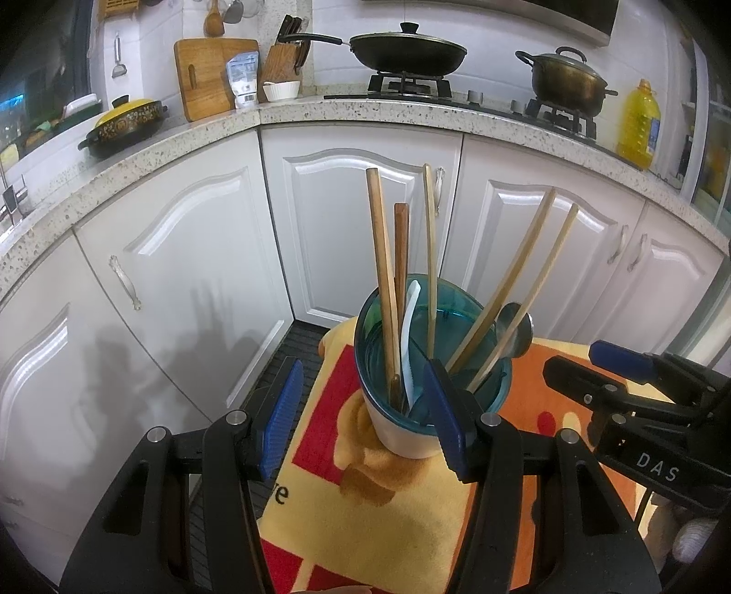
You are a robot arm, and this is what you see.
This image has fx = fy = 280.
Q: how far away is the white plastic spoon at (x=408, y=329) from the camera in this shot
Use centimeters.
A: ~23 cm
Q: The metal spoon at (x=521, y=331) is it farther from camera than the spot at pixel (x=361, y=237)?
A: No
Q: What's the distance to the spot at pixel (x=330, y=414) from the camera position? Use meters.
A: ~0.29 m
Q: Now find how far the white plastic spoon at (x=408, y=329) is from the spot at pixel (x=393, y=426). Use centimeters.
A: ~8 cm
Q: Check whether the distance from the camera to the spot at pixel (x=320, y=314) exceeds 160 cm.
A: No
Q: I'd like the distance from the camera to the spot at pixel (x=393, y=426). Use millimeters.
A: ~182 mm
